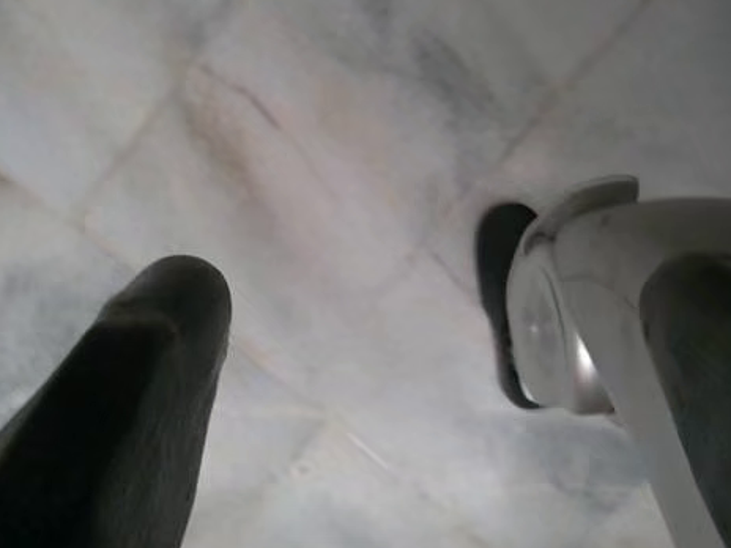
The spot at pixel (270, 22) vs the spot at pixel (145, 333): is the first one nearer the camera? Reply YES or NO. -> NO
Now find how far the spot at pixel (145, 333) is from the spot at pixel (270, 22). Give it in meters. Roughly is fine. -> 0.54
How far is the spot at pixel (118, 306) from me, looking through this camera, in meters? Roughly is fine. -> 0.08
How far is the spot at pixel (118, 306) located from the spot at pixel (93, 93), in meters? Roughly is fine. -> 0.57
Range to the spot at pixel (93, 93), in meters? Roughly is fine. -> 0.58
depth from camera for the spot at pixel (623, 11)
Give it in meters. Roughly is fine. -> 0.53
